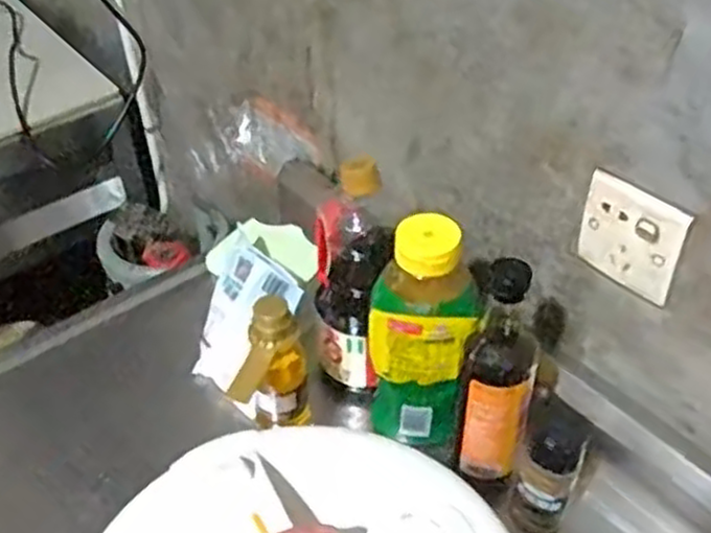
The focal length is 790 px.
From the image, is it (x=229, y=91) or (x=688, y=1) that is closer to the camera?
(x=688, y=1)

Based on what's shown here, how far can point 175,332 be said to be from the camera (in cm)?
99.7

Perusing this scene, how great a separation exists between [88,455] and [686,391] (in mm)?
704

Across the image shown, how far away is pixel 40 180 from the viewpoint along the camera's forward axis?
1.444m

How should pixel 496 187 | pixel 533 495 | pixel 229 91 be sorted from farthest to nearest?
pixel 229 91 → pixel 496 187 → pixel 533 495

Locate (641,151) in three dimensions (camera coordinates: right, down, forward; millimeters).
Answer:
(211, -85, 583)

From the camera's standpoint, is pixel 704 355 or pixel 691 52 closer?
pixel 691 52

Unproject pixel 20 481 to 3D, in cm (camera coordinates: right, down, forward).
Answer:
(-40.7, 26.1, 95.1)

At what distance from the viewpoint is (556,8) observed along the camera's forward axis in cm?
58.5

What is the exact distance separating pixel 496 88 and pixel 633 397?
11.90 inches

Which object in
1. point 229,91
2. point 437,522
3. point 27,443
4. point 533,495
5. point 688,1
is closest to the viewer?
point 437,522

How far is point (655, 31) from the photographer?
0.531 m

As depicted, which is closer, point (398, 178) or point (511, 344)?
point (511, 344)

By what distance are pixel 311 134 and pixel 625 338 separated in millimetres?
491

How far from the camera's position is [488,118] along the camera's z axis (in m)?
0.704

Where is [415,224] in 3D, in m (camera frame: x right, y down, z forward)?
(0.050, -0.035, 0.651)

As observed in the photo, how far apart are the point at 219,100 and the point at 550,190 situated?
647 mm

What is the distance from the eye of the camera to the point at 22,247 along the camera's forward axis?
59.37 inches

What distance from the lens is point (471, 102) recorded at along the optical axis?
2.338 ft

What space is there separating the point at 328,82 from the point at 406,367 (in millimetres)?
372

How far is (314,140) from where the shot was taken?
3.291 ft

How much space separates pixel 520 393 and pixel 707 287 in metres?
0.163

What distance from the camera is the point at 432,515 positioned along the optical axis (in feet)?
1.413
